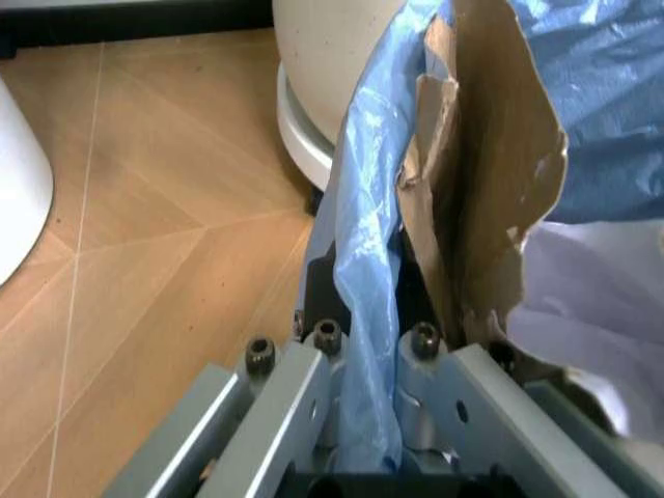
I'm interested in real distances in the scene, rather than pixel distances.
How long would a straight line from point (358,42) to point (119,182) be? 0.464 metres
Could you tell me how far apart point (645,94) and point (200,264) really are? 0.524 metres
Tell me if point (45,120) is nearer to the camera than 0.29 metres. Yes or no? no
camera to point (80,110) distance pls 0.652 metres
What's the z-distance of point (645,94) from the camera? 0.145 metres
